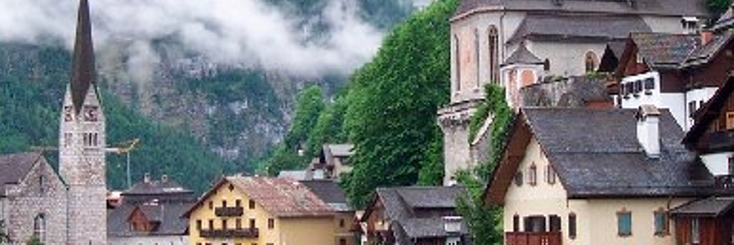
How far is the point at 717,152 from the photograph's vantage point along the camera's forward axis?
48.4 m

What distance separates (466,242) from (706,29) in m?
13.3

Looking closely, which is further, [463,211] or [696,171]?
[463,211]

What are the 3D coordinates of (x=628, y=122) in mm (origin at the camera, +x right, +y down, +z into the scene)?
(7706, -1, 50306)

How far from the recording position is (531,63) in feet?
236

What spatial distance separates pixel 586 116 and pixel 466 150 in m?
24.8

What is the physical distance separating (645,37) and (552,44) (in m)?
15.5

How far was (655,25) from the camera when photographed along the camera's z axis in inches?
3034

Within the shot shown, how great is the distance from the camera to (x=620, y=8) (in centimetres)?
7697

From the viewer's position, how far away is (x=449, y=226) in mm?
64936

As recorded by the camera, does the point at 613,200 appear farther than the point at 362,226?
No

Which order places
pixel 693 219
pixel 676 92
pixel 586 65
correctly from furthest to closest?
pixel 586 65 > pixel 676 92 > pixel 693 219

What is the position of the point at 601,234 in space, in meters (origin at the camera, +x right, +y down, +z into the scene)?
(6.62, 3.16, 48.14)

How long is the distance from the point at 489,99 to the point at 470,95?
558cm

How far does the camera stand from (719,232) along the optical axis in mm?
45152

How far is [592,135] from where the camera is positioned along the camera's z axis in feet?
163

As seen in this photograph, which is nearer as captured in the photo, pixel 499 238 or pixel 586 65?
pixel 499 238

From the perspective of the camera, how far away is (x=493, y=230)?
192 feet

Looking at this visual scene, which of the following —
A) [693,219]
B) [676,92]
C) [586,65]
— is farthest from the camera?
[586,65]

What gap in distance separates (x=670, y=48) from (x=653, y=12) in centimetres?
1853

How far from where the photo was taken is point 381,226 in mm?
70834

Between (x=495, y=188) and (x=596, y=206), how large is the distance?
6472 millimetres

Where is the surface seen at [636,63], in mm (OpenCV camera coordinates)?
(9393, -2059, 59562)
